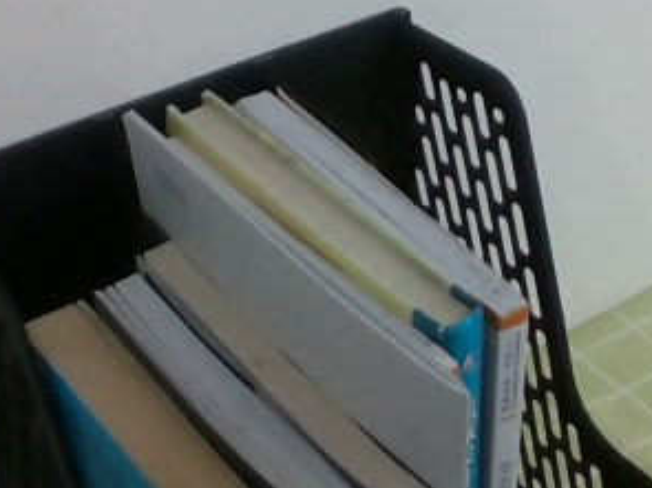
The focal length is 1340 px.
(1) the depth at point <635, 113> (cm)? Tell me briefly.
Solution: 79.3 centimeters from the camera.
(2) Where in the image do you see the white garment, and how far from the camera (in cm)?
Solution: I don't see any white garment in this image.
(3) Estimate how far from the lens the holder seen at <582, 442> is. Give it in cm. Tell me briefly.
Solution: 65.2 centimeters from the camera.
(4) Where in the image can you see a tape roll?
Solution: No tape roll in view, so I can't say.
